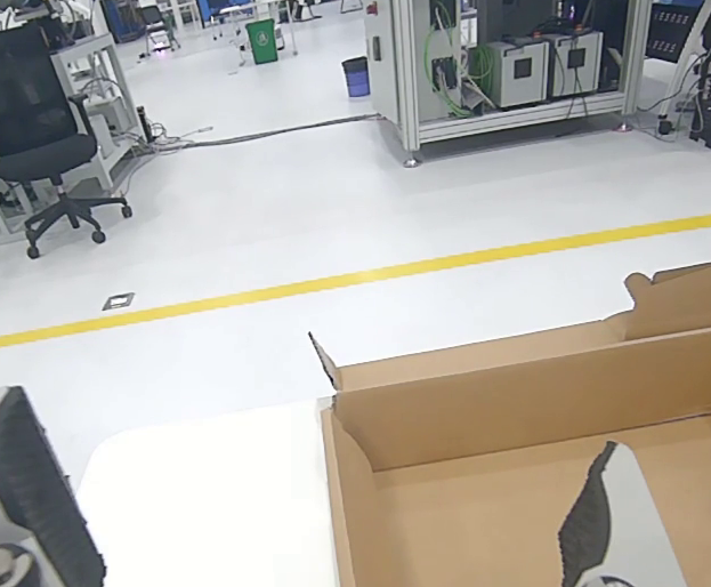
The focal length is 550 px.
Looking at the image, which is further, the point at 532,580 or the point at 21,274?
the point at 21,274

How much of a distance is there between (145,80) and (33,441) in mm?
6505

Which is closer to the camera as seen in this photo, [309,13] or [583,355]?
[583,355]

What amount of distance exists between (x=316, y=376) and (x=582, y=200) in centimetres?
151.0

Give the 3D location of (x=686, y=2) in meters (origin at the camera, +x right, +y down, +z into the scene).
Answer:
(1.661, -1.450, 3.112)

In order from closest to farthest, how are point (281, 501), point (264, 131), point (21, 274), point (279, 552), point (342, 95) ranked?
point (279, 552), point (281, 501), point (21, 274), point (264, 131), point (342, 95)

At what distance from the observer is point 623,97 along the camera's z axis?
10.553ft

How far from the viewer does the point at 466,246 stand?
231.9 centimetres

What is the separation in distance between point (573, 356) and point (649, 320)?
19.8cm

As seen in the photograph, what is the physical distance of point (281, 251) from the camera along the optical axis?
8.191 ft

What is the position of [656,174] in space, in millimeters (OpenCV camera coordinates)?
(1342, -522, 2668)

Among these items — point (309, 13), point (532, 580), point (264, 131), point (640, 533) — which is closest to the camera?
point (640, 533)

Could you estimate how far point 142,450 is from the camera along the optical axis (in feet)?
1.471

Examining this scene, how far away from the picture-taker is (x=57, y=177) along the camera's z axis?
2.920 m

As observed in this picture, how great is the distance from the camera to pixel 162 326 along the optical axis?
6.796 feet

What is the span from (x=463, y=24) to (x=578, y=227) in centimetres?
157.6

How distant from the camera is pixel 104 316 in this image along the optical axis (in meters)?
2.206

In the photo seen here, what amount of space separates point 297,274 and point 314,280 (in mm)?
106

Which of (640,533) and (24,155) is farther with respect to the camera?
(24,155)

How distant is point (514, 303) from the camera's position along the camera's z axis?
191.8 centimetres

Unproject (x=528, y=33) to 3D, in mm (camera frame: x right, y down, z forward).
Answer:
(913, -1358, 3272)

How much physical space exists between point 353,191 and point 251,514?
268.0 centimetres

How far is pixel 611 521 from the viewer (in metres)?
0.098
